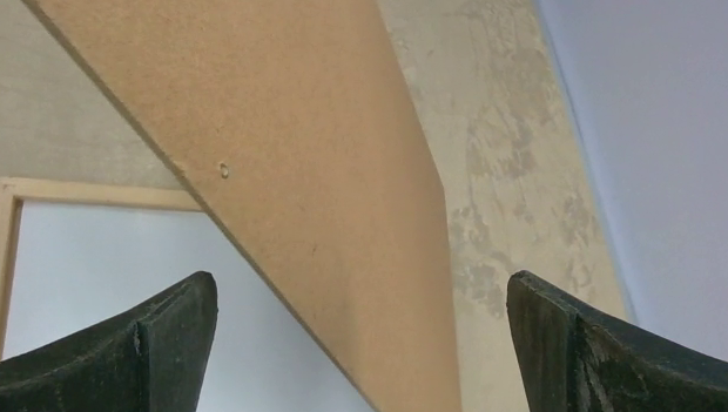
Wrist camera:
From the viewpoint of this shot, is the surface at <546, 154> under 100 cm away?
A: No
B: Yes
B
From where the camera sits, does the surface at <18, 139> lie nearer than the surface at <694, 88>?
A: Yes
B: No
A
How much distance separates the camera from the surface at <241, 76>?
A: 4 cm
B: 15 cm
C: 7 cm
B
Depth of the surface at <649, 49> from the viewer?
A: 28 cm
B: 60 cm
B
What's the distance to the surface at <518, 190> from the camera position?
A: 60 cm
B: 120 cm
A
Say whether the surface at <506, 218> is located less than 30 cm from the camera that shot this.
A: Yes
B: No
B
